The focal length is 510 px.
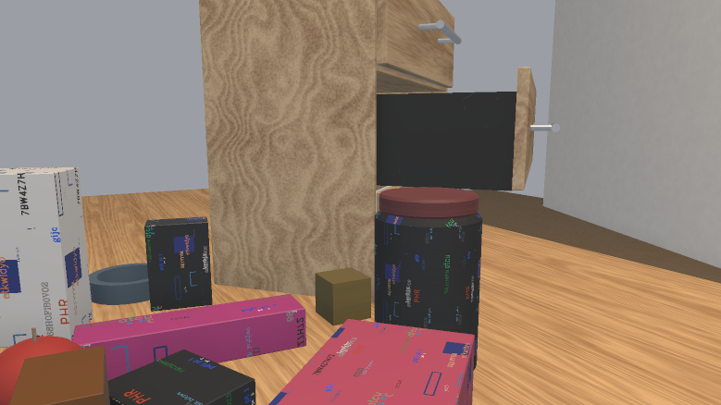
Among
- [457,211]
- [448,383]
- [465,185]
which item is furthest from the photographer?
[465,185]

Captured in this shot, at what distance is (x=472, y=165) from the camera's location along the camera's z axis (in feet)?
1.806

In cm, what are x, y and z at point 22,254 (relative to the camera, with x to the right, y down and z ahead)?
(-31.5, 4.9, 47.5)

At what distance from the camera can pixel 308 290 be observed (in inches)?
24.76

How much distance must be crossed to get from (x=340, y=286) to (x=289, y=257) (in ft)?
0.393

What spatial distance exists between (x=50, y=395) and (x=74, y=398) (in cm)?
1.5

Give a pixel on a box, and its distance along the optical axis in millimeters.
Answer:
(178, 263), 579 millimeters

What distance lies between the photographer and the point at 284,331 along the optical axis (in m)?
0.476

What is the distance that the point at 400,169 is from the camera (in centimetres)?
57.8

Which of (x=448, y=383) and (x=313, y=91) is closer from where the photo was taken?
(x=448, y=383)

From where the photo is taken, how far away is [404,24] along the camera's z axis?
0.620m

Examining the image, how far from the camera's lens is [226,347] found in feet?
1.489

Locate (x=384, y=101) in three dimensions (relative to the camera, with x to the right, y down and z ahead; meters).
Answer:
(0.027, -0.113, 0.572)

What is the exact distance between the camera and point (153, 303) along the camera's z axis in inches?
22.69

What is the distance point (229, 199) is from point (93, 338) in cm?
26.6

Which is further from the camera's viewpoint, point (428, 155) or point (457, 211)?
point (428, 155)

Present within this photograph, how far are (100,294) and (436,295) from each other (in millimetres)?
419

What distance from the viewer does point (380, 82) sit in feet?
2.459
